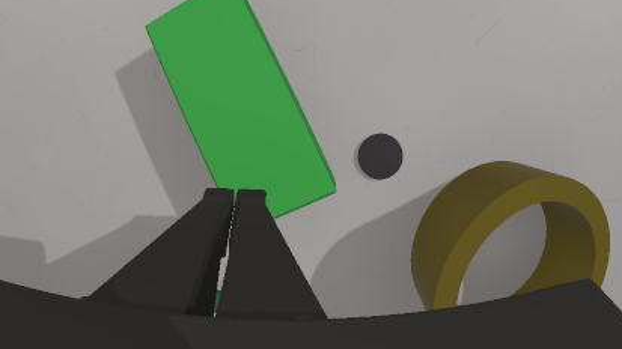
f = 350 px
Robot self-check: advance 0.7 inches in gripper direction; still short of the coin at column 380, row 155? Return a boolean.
true
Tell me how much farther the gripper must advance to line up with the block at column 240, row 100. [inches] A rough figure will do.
roughly 1 inch
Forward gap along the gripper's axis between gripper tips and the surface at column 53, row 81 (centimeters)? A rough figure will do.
roughly 8 centimeters
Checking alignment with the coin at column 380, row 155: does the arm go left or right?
right
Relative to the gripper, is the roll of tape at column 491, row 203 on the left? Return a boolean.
false
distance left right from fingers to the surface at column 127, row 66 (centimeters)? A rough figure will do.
left 7 centimeters
